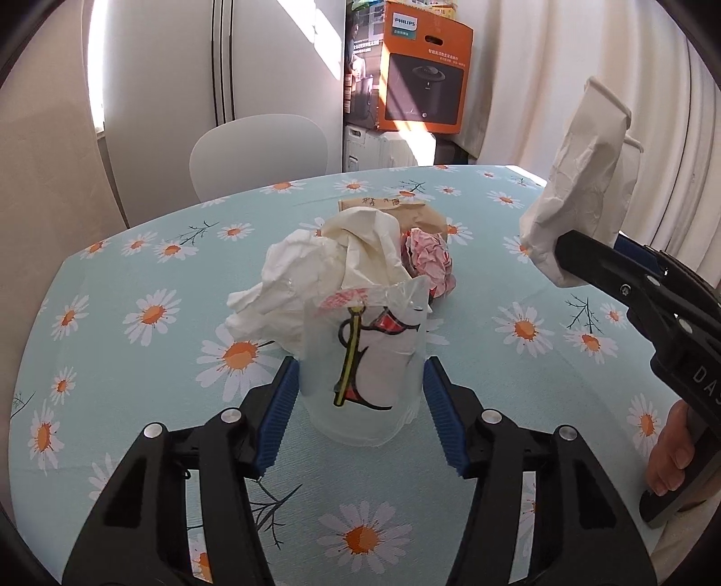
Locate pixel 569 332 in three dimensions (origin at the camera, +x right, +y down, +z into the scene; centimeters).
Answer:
(18.0, 3.4, 18.7)

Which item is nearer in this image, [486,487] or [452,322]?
[486,487]

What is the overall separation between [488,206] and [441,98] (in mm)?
845

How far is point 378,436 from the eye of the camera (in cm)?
11.3

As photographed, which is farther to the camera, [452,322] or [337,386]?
[452,322]

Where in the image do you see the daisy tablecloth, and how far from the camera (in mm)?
[135, 280], 213 mm

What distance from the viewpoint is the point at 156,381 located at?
0.14 meters

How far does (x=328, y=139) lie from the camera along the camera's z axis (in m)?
1.07

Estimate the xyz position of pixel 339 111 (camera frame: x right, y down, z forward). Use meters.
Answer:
(-0.088, -0.776, 1.002)

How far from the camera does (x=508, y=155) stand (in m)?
0.91

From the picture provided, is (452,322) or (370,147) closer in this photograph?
(452,322)

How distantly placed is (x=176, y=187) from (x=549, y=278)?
118.2cm

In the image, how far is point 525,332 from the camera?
0.19 meters

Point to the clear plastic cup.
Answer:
(363, 374)

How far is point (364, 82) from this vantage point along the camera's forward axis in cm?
82.3

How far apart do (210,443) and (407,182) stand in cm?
41.3

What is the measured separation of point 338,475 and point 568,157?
0.18 meters

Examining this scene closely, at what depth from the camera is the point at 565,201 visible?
8.7cm

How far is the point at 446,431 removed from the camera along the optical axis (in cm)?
8.2
